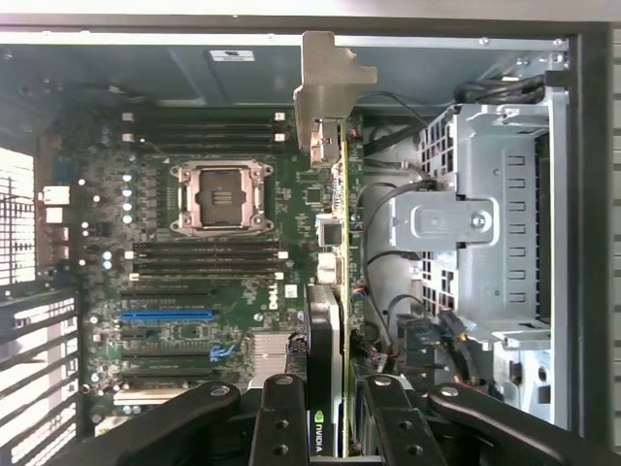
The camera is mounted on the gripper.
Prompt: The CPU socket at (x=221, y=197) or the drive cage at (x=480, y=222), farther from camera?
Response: the CPU socket

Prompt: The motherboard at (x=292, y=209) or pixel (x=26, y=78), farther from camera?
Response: the motherboard at (x=292, y=209)

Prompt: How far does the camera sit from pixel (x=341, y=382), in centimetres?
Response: approx. 13.3 centimetres

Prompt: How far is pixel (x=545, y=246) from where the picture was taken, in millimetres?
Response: approx. 312 millimetres

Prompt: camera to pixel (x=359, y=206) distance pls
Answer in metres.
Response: approx. 0.391 metres

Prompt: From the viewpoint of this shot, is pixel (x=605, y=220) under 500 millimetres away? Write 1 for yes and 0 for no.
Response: 1

